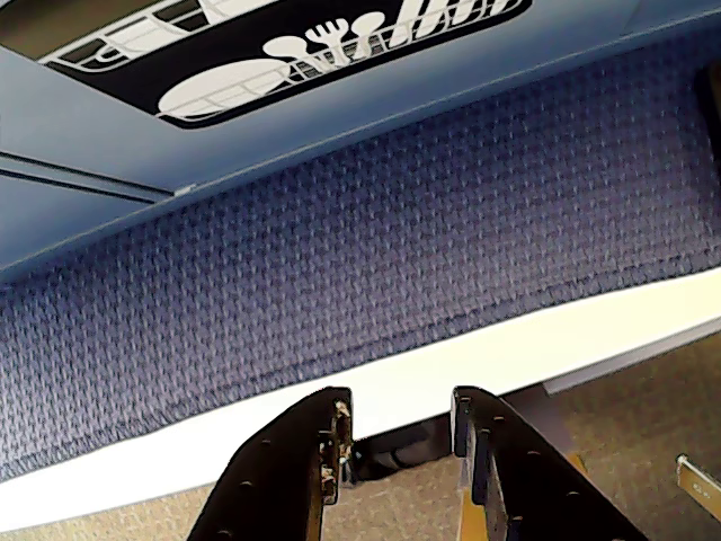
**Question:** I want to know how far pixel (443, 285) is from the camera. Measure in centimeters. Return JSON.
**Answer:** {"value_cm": 32.0}

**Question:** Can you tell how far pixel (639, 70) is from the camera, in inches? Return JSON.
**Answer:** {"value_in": 12.0}

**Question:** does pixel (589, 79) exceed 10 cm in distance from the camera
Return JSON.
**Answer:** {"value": true}

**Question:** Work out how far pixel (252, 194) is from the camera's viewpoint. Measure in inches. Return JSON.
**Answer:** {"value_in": 12.8}

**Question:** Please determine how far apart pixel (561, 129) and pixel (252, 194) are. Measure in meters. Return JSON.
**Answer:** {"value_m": 0.136}

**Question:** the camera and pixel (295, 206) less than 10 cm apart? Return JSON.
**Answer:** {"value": false}

